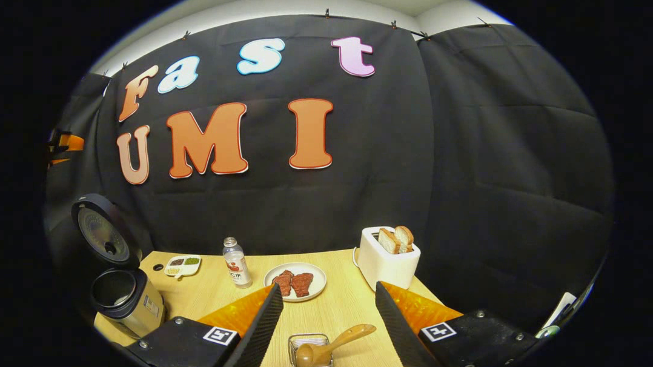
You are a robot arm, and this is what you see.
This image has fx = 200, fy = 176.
Of the surface at (340, 149) and the surface at (368, 306), the one farther from the camera is the surface at (340, 149).
The surface at (334, 263) appears at a camera distance of 649 mm.
Between the surface at (469, 240) and the surface at (377, 315), the one closer to the camera is the surface at (377, 315).
In this image, the depth of the surface at (295, 181) is roughly 734 mm.
The surface at (450, 162) has a depth from the camera of 700 mm.
The Euclidean distance from the surface at (368, 306) to the surface at (450, 162) measures 704 mm.
